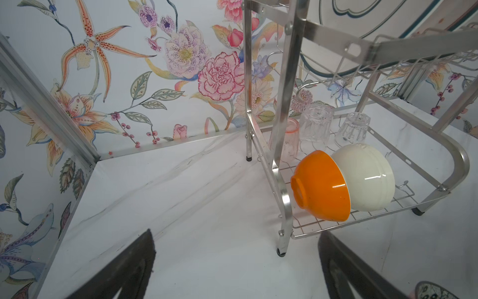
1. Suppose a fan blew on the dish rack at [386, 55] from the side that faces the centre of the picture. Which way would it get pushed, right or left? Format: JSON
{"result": "right"}
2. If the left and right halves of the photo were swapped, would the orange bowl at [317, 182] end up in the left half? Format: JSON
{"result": "yes"}
